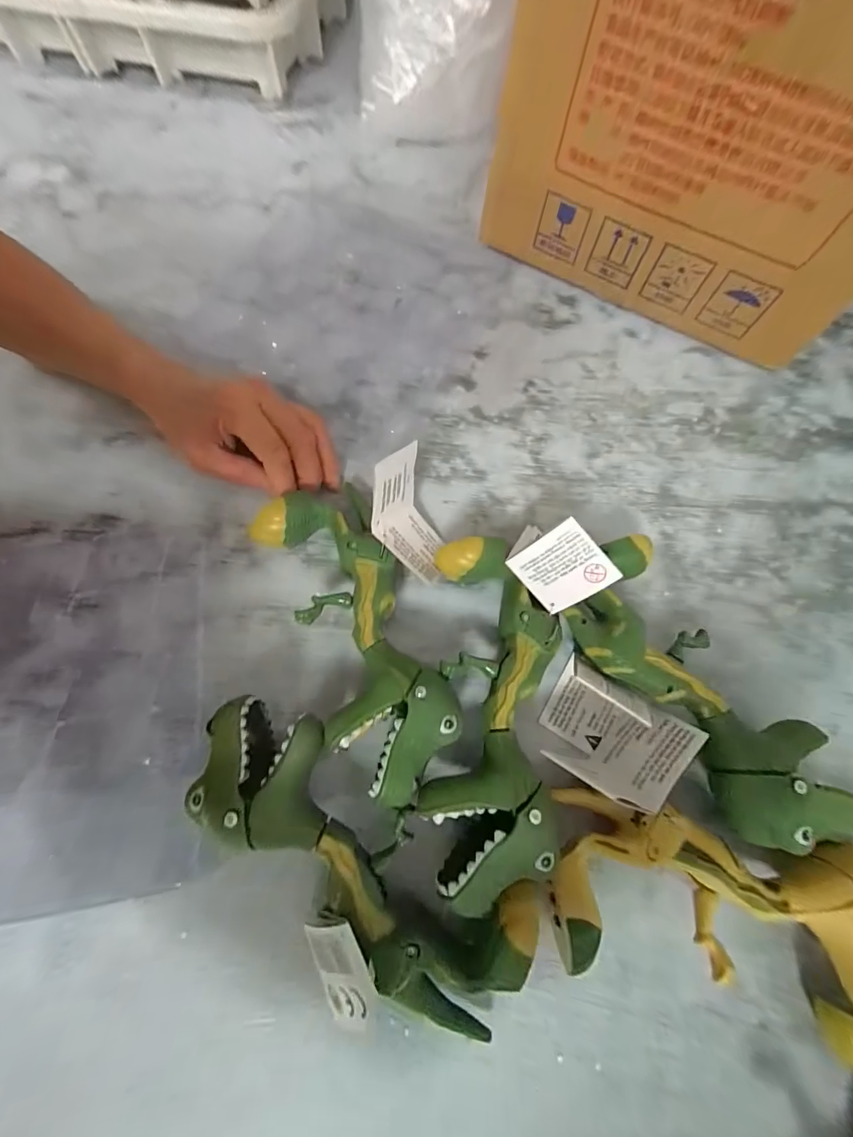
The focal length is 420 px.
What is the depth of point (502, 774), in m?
0.222
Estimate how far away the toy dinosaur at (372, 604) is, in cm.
25.8
